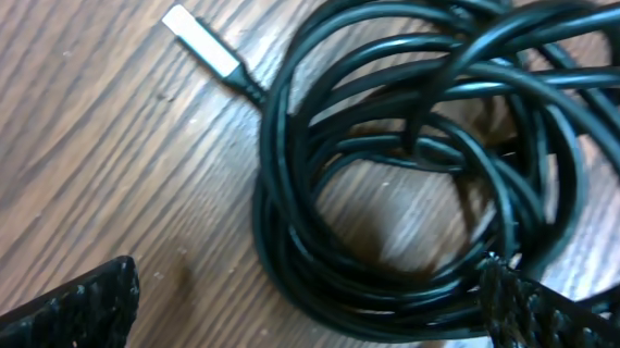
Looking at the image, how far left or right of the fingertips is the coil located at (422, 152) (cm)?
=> right: 3.7
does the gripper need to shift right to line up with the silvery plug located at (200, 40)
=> no
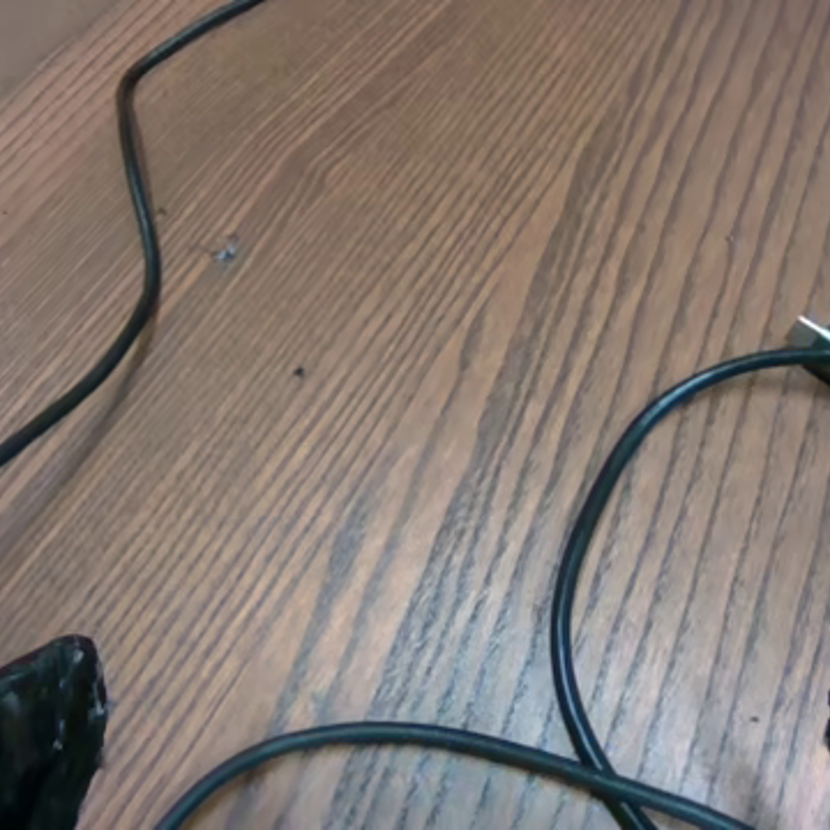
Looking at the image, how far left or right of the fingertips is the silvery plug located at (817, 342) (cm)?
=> right: 9.2
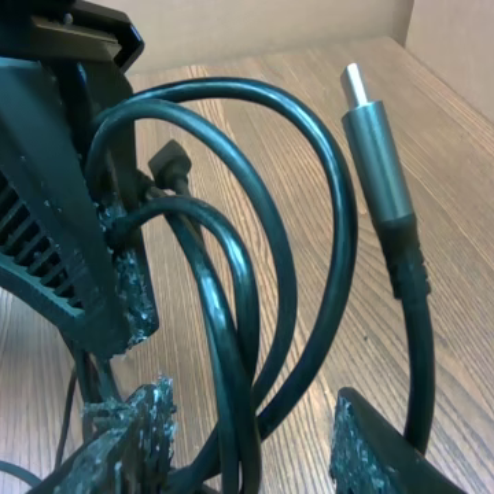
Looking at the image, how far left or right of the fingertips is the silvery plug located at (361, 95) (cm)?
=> right: 1.9
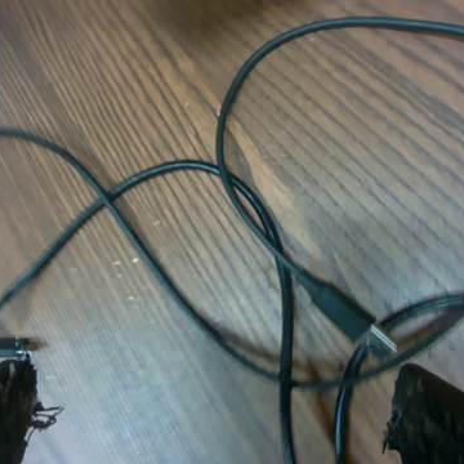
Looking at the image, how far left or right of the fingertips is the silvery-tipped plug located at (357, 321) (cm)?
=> right: 6.0
